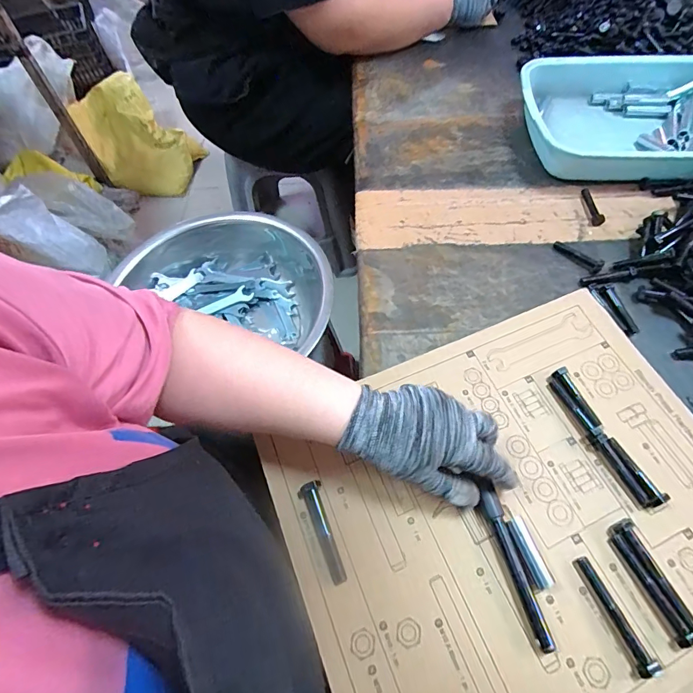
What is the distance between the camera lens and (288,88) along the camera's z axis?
842 millimetres

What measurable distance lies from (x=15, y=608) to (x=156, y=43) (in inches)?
46.99

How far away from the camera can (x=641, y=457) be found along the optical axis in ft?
1.219

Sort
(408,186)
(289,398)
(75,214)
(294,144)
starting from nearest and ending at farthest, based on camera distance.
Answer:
(289,398), (408,186), (294,144), (75,214)

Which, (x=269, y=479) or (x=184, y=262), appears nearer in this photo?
(x=269, y=479)

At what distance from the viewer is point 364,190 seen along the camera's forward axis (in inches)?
23.16

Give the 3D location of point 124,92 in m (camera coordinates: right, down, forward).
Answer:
(-1.002, -1.155, 1.929)

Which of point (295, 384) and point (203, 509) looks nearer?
point (203, 509)

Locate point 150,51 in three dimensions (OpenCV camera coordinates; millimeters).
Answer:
(-471, -716, 1019)

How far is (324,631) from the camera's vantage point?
32.6 cm

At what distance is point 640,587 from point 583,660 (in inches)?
2.73

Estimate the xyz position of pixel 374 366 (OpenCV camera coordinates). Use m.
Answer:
(0.031, 0.020, 0.449)

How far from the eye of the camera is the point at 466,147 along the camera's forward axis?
2.033 feet

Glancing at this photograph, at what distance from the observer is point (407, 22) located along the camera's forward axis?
0.769 metres

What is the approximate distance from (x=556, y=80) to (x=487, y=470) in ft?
2.140

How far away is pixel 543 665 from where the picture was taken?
308mm

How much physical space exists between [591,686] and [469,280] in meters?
0.369

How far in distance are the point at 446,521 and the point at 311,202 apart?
5.120 ft

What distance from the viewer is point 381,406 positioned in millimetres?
333

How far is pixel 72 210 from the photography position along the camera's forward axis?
1448 mm

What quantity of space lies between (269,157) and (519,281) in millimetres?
681

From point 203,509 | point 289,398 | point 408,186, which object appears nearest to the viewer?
point 203,509

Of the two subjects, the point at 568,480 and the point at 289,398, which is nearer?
the point at 289,398
